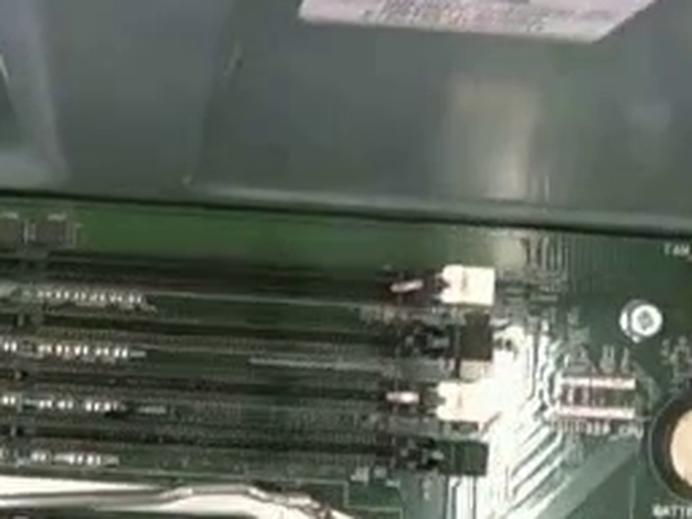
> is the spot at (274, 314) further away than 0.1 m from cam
yes
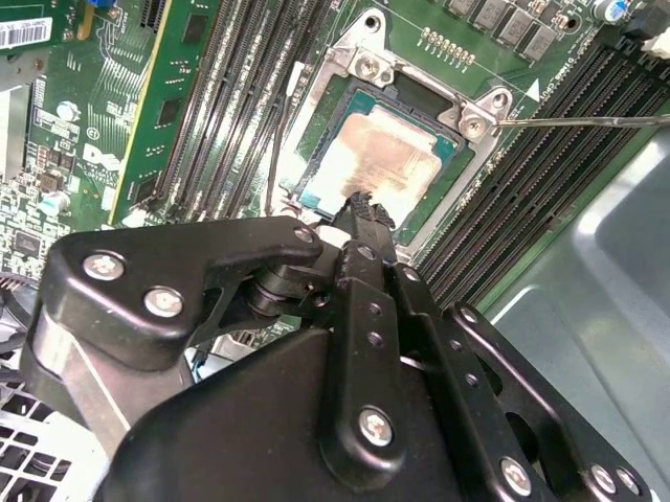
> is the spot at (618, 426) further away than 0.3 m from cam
no
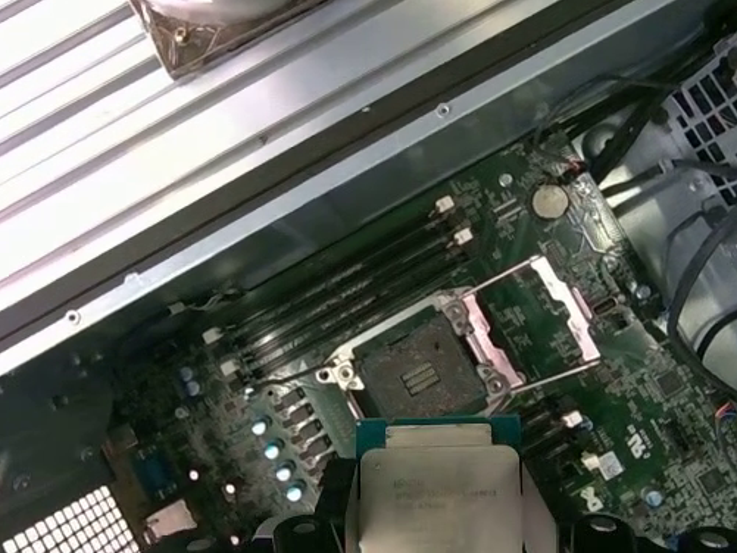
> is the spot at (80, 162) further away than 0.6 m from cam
no
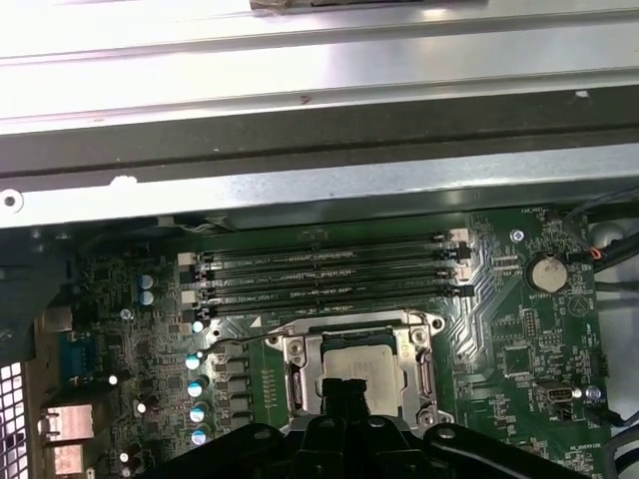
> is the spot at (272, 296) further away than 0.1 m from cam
yes
